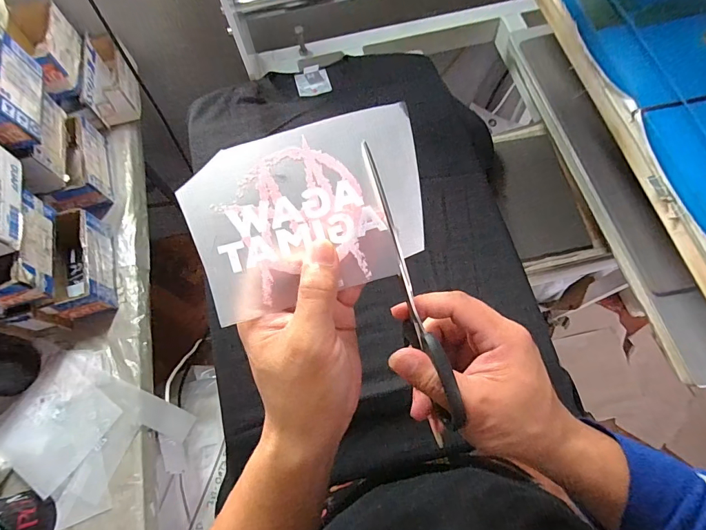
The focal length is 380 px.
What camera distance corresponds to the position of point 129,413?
56.9 cm

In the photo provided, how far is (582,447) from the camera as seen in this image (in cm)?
23.4

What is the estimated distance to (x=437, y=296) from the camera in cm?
25.4

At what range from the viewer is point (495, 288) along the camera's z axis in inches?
18.93

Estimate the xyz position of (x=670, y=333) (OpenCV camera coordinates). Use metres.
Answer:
(0.396, 0.086, 0.477)

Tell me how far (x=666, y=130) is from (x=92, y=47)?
38.09 inches

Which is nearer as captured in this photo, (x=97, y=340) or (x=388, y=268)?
(x=388, y=268)

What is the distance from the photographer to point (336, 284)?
8.49 inches

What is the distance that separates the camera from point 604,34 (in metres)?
0.471

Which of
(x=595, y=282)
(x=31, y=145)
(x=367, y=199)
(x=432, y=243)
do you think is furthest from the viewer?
(x=595, y=282)

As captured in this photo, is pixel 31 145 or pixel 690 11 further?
pixel 31 145

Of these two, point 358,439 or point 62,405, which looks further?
point 62,405

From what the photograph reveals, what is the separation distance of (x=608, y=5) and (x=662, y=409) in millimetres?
1303

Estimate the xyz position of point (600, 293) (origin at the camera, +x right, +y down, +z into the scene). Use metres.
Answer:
(0.634, 0.073, 0.981)

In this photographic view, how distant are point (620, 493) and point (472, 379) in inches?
4.33

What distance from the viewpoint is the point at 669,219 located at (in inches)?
16.52

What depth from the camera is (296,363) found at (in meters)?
0.199

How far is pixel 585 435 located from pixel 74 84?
2.914ft

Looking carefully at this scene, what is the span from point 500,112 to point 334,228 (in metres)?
1.192

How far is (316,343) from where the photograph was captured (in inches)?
7.83

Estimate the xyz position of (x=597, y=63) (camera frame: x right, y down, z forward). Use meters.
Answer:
(0.299, -0.246, 0.467)

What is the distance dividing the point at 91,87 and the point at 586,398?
161.7 centimetres

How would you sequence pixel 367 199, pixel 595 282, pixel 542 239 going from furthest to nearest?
pixel 595 282, pixel 542 239, pixel 367 199
